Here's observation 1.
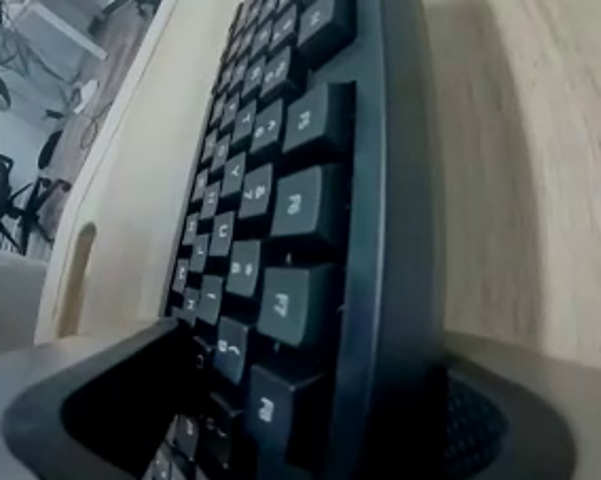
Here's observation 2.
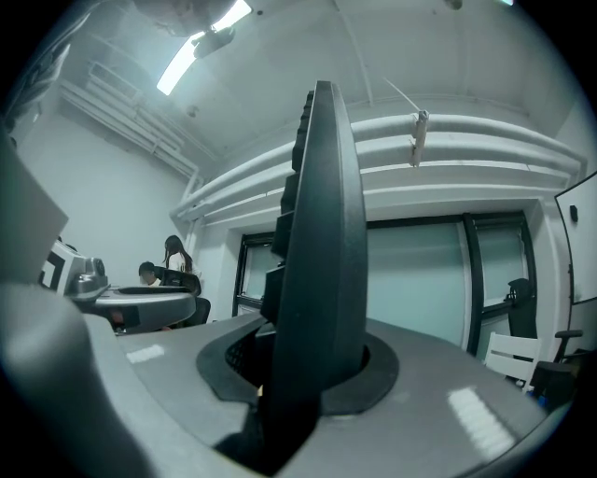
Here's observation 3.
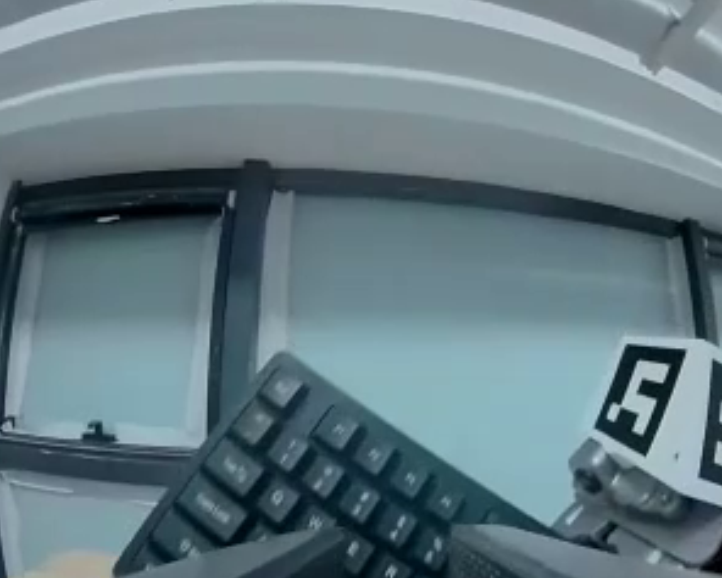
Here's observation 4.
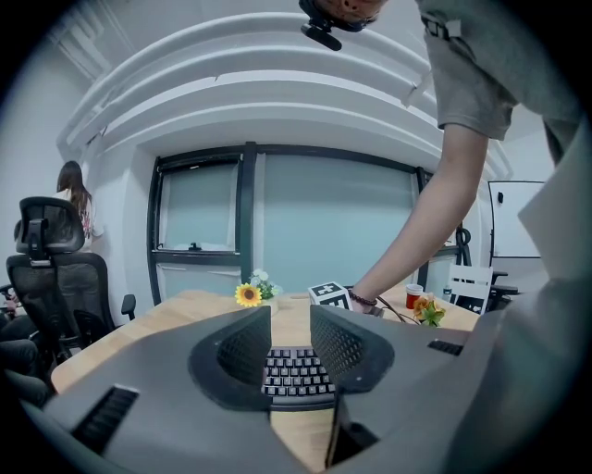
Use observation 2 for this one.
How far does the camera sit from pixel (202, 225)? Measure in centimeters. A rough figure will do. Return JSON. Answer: {"estimate_cm": 199}
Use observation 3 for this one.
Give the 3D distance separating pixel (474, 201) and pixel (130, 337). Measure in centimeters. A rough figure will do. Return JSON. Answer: {"estimate_cm": 115}
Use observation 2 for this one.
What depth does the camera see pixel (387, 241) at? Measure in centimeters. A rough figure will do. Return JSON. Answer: {"estimate_cm": 115}
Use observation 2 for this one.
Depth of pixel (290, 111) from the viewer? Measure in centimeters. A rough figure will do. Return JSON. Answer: {"estimate_cm": 144}
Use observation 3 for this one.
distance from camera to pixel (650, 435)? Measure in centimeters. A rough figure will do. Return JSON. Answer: {"estimate_cm": 12}
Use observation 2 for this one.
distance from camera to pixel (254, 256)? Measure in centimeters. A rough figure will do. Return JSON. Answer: {"estimate_cm": 183}
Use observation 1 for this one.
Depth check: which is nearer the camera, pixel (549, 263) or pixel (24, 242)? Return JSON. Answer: {"estimate": "pixel (549, 263)"}
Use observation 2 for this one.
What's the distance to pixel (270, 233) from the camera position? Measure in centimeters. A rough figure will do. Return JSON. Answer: {"estimate_cm": 171}
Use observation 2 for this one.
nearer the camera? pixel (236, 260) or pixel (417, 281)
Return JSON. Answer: {"estimate": "pixel (417, 281)"}
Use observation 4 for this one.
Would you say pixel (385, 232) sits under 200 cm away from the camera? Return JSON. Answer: {"estimate": true}
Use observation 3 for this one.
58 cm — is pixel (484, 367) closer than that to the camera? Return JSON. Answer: {"estimate": false}
